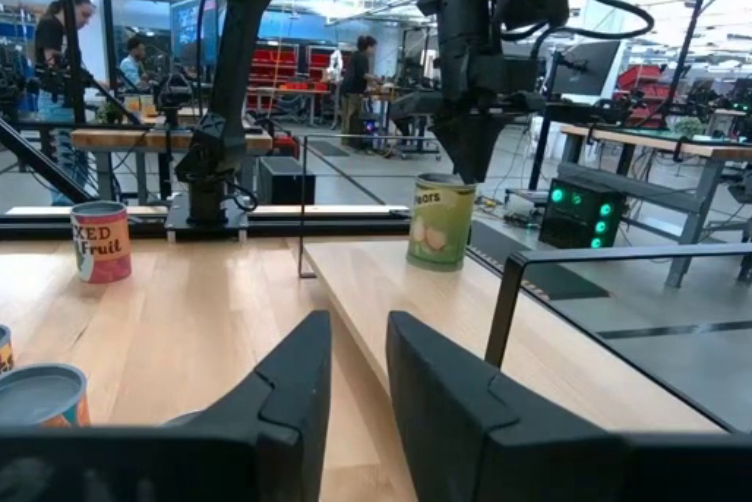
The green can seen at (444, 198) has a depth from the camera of 52.0 centimetres.
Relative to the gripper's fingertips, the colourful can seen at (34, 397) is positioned 18.3 centimetres left, 12.5 centimetres down and 14.3 centimetres forward.
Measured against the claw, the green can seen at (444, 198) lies right.
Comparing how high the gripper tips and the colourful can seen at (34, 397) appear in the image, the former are higher.
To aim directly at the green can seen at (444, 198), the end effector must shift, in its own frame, down.
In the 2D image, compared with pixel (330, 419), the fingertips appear higher.
